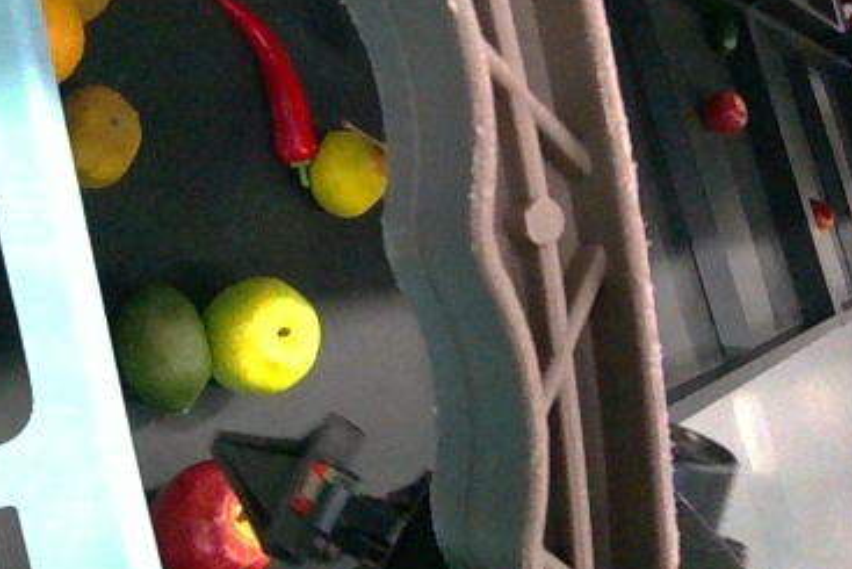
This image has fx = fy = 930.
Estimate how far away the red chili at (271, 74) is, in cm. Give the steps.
Physical span ~ 13.9 cm
Edges: (242, 0), (308, 166)
Span in pixels = sqrt((308 - 242)**2 + (166 - 0)**2) = 179 px
Depth = focal length * physical span / span in pixels = 930 * 13.9 / 179 = 72.2 cm
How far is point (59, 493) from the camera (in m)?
0.243
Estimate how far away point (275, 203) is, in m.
0.698
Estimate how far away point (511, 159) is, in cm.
6.9
